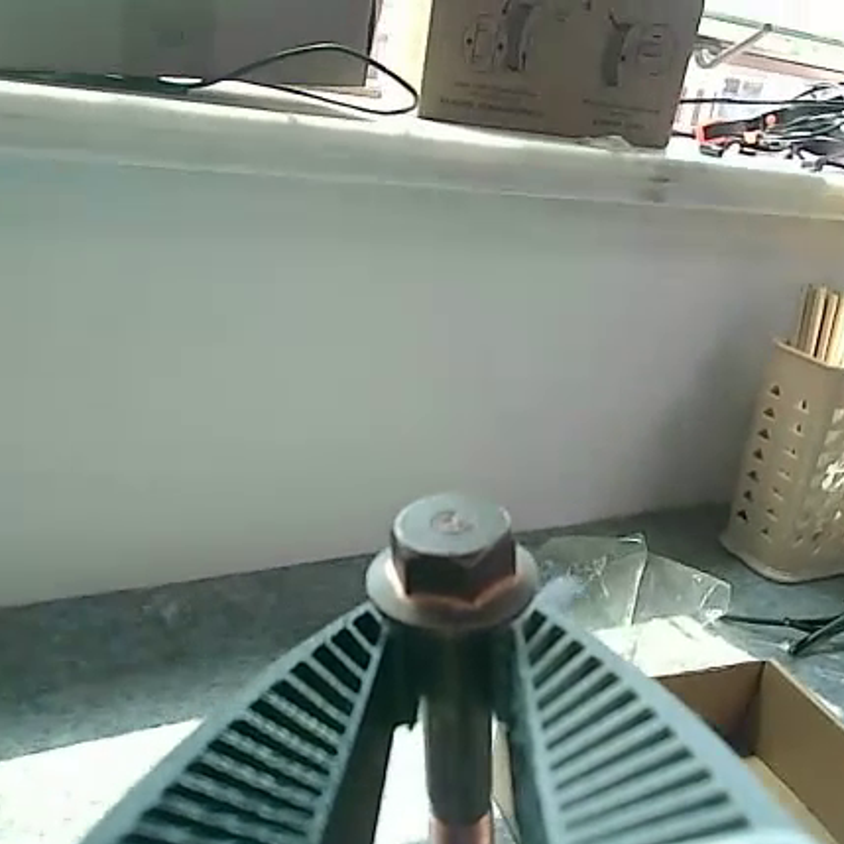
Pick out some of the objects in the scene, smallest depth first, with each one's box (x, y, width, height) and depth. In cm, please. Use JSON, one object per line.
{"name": "brown cardboard box", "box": [419, 0, 283, 148], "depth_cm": 53.1}
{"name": "clear plastic bag", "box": [535, 533, 195, 99], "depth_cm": 54.3}

